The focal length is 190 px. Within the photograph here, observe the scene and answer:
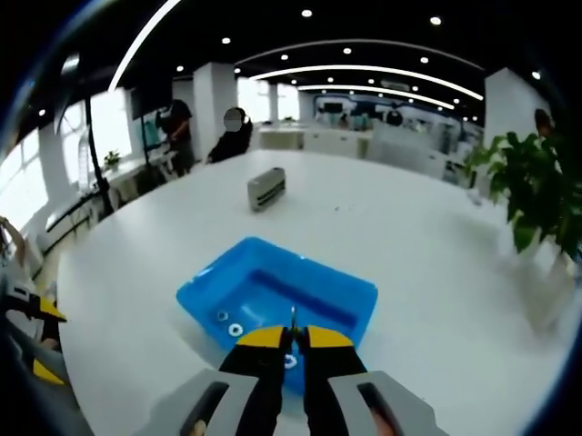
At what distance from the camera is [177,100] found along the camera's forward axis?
163.2 centimetres

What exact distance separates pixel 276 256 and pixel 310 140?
8.648ft

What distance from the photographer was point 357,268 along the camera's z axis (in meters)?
0.27

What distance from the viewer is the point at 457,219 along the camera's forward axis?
0.39 meters

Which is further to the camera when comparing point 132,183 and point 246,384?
point 132,183

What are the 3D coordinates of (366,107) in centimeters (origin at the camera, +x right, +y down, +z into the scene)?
(195.2, -330.0, 412.0)

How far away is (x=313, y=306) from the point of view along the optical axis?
0.700 ft

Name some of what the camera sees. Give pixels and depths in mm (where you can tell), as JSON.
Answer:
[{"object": "tweezers", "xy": [294, 316]}, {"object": "blue container", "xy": [211, 282], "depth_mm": 202}]

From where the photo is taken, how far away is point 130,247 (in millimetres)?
310

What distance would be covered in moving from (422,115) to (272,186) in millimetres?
5356

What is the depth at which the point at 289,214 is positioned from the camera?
0.40m

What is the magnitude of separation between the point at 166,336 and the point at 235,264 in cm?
13.2

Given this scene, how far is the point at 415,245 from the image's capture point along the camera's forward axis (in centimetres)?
30.7

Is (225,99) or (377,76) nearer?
(225,99)

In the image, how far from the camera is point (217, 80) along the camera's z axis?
2765 millimetres

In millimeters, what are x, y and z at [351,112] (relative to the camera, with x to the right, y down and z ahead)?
(1574, -3251, 4385)

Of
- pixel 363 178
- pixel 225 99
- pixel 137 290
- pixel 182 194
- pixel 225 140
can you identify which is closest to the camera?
pixel 137 290

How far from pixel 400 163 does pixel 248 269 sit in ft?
4.46
